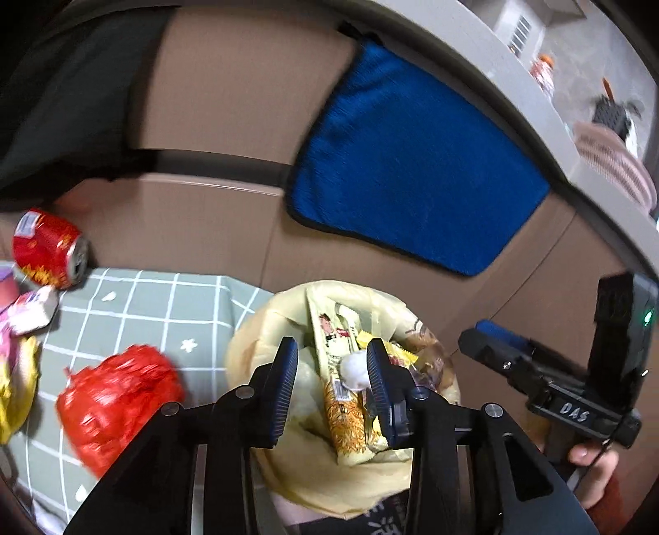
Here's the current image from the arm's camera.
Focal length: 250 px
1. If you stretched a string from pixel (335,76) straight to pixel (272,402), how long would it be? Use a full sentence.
From pixel (335,76) to pixel (272,402) it is 213 millimeters.
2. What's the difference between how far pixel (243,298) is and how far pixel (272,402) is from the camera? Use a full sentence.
Compared with pixel (272,402), pixel (243,298) is farther from the lens by 188 millimeters.
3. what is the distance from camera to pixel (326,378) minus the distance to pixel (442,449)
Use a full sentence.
Relative to the camera, pixel (326,378) is deeper than pixel (442,449) by 148 millimeters.
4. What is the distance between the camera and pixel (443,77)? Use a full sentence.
Pixel (443,77) appears at a camera distance of 162 millimeters.
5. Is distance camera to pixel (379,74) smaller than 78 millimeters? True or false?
false
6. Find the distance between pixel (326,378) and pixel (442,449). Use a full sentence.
The real-world distance between pixel (326,378) and pixel (442,449) is approximately 156 millimeters.
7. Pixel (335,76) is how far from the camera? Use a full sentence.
Pixel (335,76) lies at roughly 151 millimeters from the camera.
